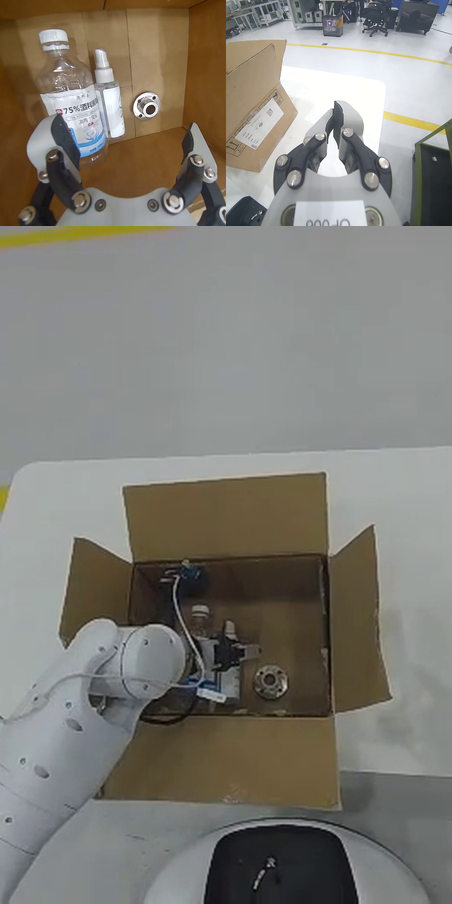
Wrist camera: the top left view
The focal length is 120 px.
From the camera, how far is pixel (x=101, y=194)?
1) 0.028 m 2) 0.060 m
2
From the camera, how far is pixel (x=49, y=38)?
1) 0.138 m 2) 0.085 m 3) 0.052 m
1
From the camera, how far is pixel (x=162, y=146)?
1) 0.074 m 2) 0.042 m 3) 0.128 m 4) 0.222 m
4
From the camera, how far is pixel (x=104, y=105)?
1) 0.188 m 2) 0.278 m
1
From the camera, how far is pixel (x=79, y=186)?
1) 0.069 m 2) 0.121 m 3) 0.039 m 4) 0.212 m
1
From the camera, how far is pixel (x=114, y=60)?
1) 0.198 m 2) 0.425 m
1
